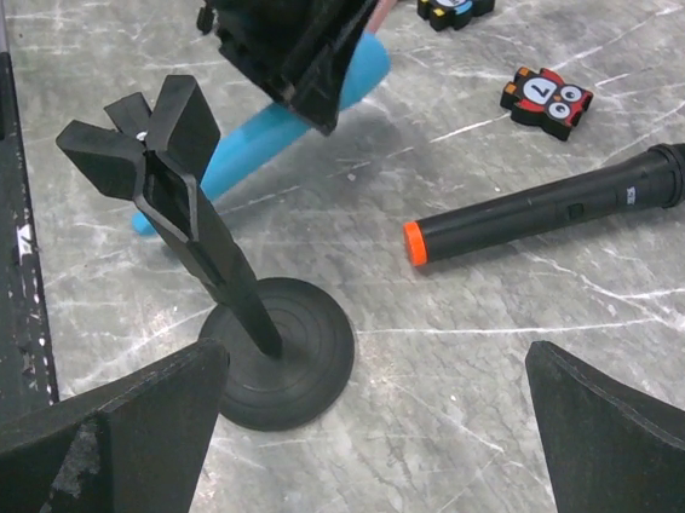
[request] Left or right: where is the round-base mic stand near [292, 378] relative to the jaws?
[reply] My answer: left.
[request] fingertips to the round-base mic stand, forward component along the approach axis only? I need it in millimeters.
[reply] About 102 millimeters, forward only.
